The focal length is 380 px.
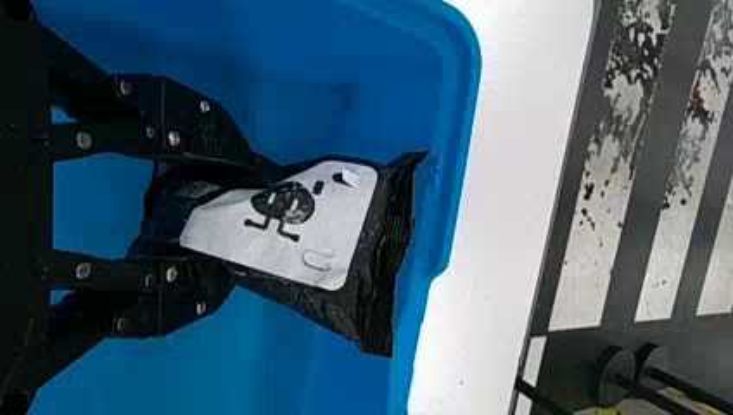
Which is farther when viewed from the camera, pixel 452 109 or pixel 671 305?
pixel 671 305

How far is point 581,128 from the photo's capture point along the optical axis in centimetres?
150.7

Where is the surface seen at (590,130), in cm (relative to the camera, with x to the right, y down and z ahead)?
(92.1, -31.2, 153.2)

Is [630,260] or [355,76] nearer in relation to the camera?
[355,76]

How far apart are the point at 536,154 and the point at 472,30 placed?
178 millimetres

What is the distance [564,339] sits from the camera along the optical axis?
5.561 feet

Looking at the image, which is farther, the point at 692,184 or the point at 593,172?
the point at 692,184

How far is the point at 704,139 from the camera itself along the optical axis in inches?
78.34

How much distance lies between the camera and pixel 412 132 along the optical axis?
0.18 meters

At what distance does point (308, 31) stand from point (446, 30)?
60mm

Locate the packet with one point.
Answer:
(298,225)

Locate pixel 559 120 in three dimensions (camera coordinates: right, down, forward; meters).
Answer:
(0.162, -0.072, 0.313)

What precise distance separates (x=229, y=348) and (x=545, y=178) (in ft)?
0.89

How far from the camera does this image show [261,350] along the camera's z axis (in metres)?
0.22

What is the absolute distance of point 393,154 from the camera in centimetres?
19.2

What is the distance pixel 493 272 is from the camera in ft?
1.00

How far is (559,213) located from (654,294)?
3.397ft

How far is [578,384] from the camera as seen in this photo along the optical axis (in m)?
1.82
